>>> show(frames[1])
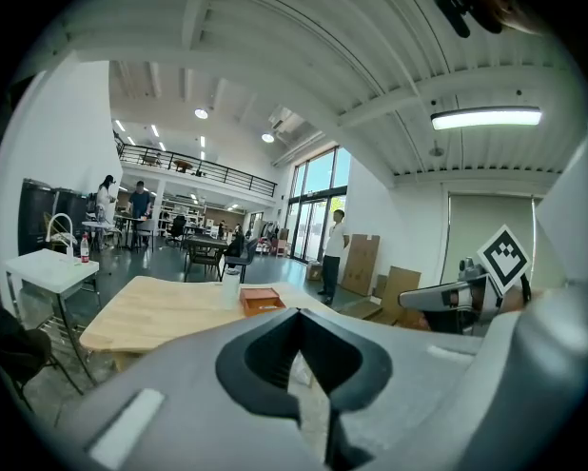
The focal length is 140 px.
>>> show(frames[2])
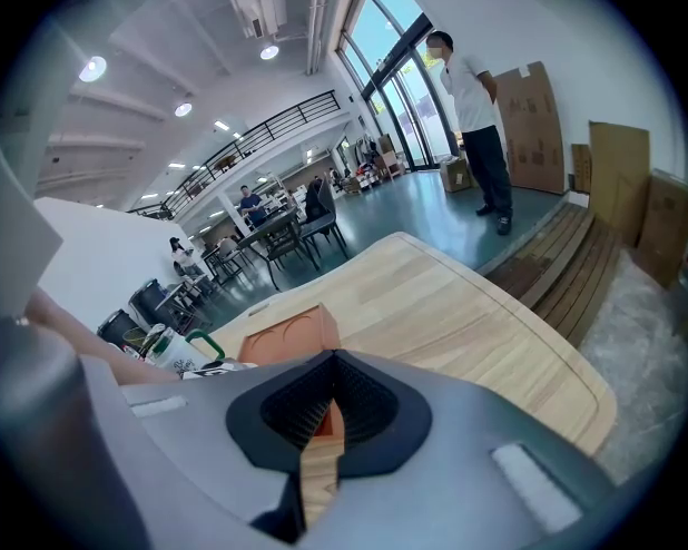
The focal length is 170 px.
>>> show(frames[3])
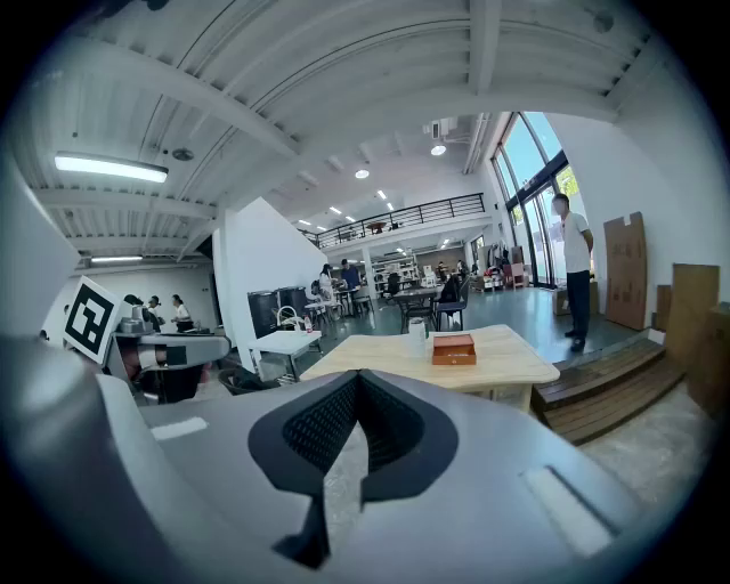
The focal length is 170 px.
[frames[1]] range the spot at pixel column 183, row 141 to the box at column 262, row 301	7.73 meters
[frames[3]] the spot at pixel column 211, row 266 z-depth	4.42 meters
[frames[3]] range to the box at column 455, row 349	0.92 meters
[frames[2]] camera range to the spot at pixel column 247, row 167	4.39 meters
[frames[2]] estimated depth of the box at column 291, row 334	0.35 meters
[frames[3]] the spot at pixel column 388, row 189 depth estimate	6.50 meters
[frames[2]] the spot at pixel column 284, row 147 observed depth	4.37 meters
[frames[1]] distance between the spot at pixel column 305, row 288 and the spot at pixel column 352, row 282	1.06 meters
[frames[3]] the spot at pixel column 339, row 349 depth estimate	1.35 meters
